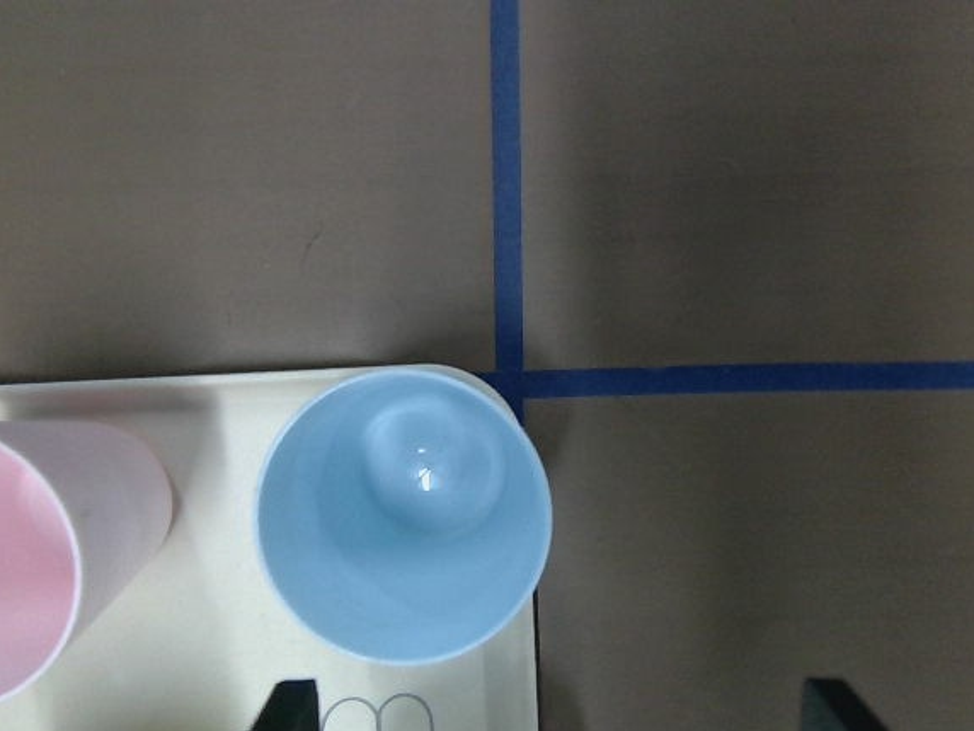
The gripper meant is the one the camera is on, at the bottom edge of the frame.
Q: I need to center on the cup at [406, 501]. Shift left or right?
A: left
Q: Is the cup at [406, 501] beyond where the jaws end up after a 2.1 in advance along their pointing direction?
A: yes
